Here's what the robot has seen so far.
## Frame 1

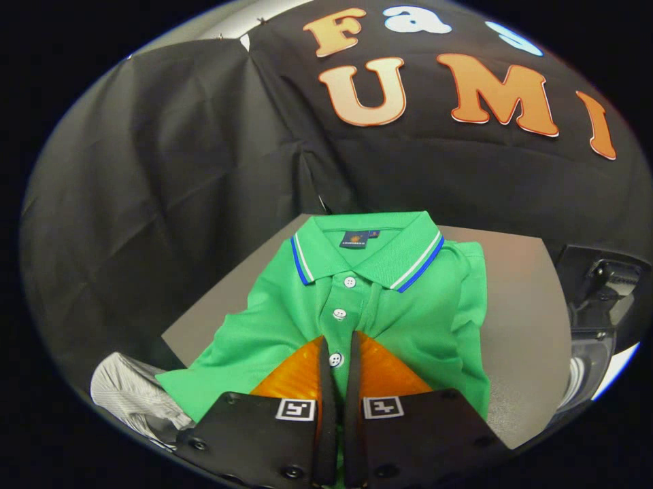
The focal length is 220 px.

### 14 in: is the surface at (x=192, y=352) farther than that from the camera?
No.

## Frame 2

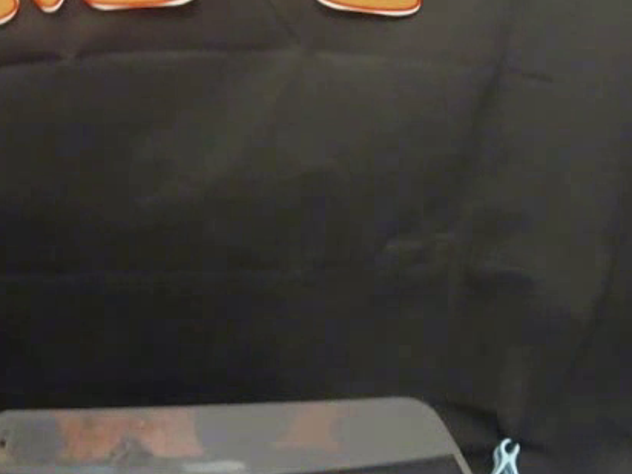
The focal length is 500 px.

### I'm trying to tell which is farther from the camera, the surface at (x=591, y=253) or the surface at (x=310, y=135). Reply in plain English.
The surface at (x=591, y=253) sits farther back.

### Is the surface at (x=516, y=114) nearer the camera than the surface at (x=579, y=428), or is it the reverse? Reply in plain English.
Looks like the surface at (x=516, y=114).

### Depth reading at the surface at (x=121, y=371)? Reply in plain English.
That's 33 in.

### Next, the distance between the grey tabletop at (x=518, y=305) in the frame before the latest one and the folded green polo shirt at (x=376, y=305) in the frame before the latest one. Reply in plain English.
My estimate is 6 in.

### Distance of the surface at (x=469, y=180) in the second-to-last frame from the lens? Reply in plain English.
Estimated at 25 in.

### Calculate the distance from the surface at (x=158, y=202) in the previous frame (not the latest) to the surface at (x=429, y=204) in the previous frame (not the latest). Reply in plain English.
Around 39 in.

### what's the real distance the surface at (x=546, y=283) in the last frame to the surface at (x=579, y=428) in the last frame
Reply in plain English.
It's about 18 in.

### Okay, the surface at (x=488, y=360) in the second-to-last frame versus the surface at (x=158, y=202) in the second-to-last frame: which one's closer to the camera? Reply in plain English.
The surface at (x=488, y=360) in the second-to-last frame is nearer the lens.

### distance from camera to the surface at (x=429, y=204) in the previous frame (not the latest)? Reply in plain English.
I'd estimate 31 in.

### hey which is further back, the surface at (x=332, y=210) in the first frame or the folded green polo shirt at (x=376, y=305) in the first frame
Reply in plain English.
The surface at (x=332, y=210) in the first frame, by depth.

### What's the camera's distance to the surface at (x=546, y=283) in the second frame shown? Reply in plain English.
That's 35 in.

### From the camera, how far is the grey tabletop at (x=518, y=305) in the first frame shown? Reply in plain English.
That's 6 in.

